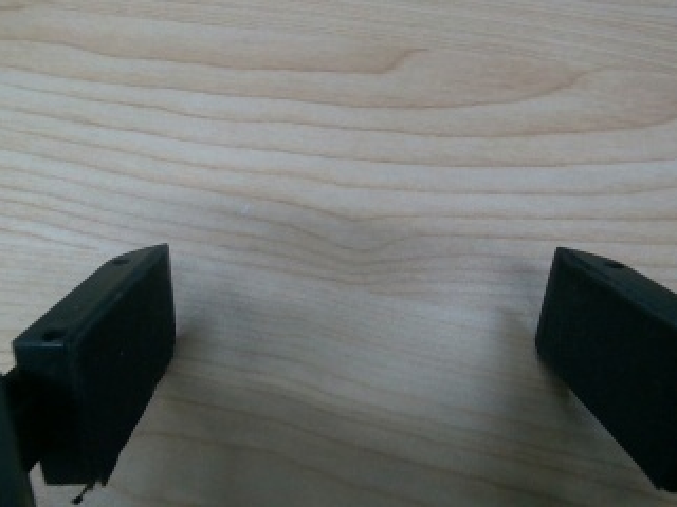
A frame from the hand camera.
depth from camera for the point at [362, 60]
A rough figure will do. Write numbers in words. Six inches
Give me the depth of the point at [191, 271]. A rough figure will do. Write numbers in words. Four inches
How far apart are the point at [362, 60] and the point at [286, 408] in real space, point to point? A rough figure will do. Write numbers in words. Four inches
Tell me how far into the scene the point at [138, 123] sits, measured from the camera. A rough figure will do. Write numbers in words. Five inches
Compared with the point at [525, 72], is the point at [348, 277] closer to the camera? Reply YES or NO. YES
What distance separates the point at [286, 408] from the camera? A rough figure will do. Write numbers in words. Four inches
